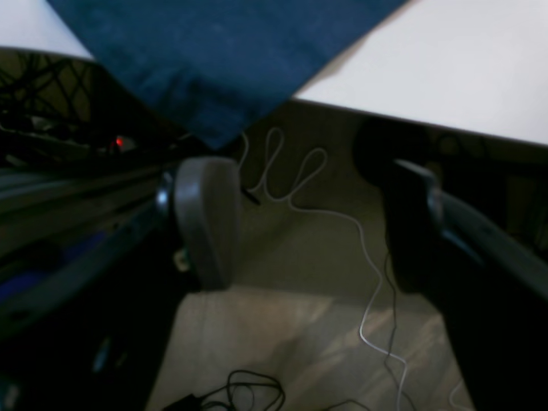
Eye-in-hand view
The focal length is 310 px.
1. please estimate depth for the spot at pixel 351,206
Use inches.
The camera is 34.8 in from the spot at pixel 351,206.
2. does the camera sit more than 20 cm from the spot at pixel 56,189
Yes.
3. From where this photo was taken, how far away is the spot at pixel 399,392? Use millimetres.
Maybe 1027 mm.
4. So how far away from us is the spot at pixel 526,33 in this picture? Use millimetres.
Somewhere near 139 mm.
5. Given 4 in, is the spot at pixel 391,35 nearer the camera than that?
No.
